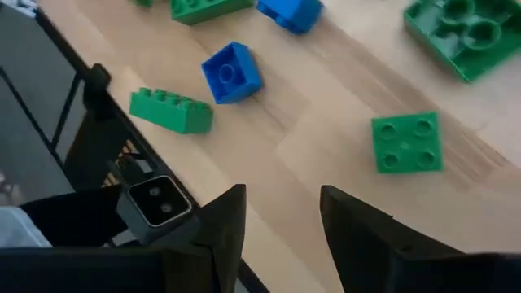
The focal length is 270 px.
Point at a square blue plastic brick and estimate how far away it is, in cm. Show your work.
Pixel: (234, 78)
Edges: (222, 49), (241, 98)
Span in pixels = √((241 − 222)² + (98 − 49)²) = 53 px
Actual span ≈ 3.6 cm
Distance = focal length × actual span / span in pixels = 270 × 3.6 / 53 = 18.3 cm
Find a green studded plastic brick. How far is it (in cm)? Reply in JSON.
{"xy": [176, 112], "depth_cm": 19.8}
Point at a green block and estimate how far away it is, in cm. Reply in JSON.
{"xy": [192, 11], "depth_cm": 19.2}
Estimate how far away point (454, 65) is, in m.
0.12
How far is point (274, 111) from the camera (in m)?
0.20
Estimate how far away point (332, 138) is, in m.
0.18
